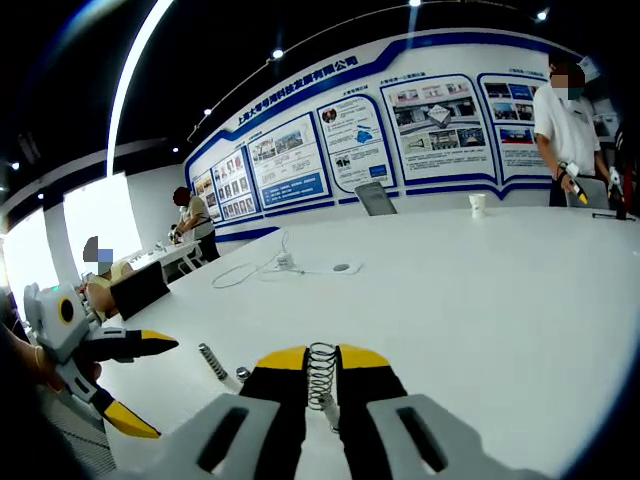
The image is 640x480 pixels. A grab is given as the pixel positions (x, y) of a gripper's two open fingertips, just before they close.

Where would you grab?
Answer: [[210, 375], [216, 351]]

